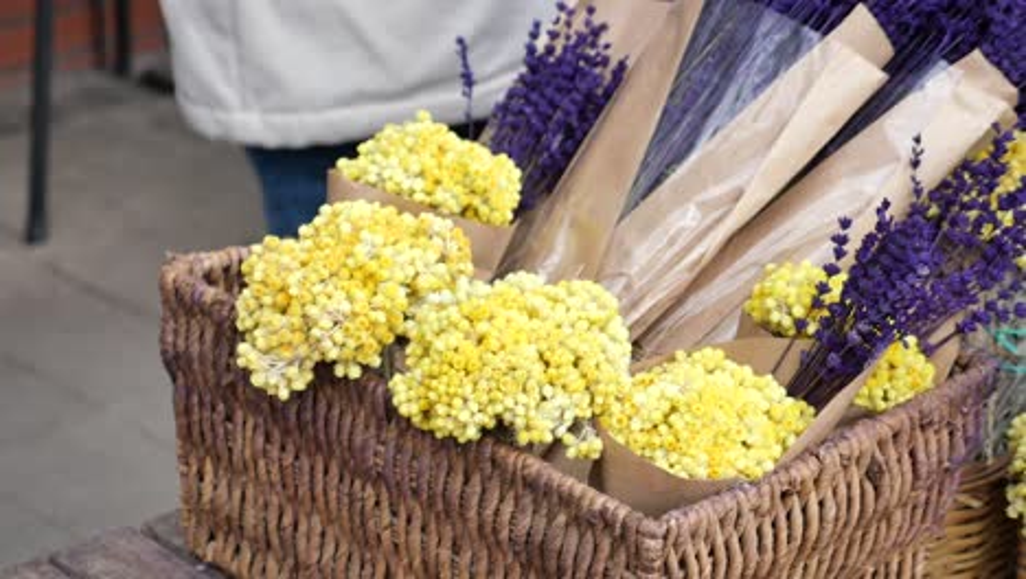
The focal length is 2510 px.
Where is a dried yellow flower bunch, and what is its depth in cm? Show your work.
Position in the image: (516, 362)
Edges: (391, 380), (630, 354)
Apparent size = √((630 − 391)² + (380 − 354)²) = 240 px
True size ≈ 12.0 cm
Distance = focal length × true size ÷ apparent size = 2510 × 12.0 ÷ 240 = 125.5 cm
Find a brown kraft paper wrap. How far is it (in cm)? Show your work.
Position in the image: (840, 194)
Edges: (643, 347), (998, 75)
Apparent size = √((998 − 643)² + (347 − 75)²) = 447 px
True size ≈ 25.5 cm
Distance = focal length × true size ÷ apparent size = 2510 × 25.5 ÷ 447 = 143.2 cm
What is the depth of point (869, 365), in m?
1.297
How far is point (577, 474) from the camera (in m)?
1.274
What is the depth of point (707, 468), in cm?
125.1
